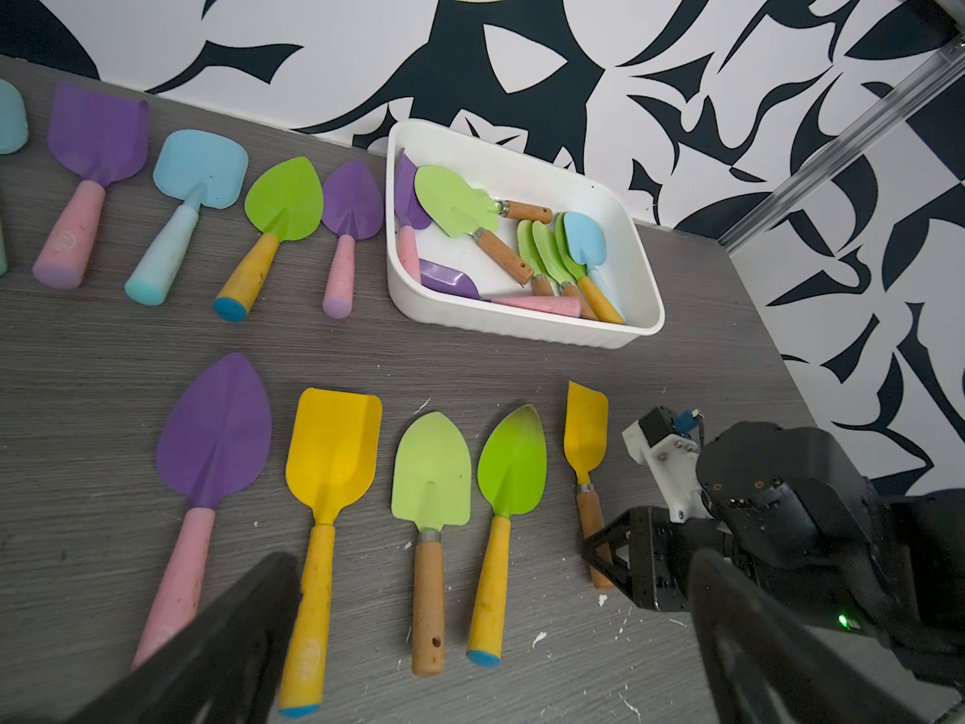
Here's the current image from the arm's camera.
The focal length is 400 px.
In the left-right direction, the yellow shovel located at (x=338, y=418) is displaced from the claw by 12 cm left.
The approach depth from the fingertips to the pink handle located at (x=60, y=265) is about 23 cm.
To center on the pink handle located at (x=60, y=265), the arm must translate left.
Depth-wise, along the approach, the yellow shovel located at (x=338, y=418) lies in front of the fingers by 21 cm.
